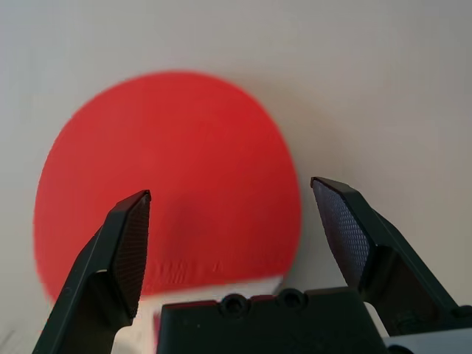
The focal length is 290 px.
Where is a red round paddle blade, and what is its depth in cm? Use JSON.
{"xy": [184, 136], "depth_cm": 20.0}
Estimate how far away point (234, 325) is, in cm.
6.0
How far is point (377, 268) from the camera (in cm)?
8.8
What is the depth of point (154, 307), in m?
0.167
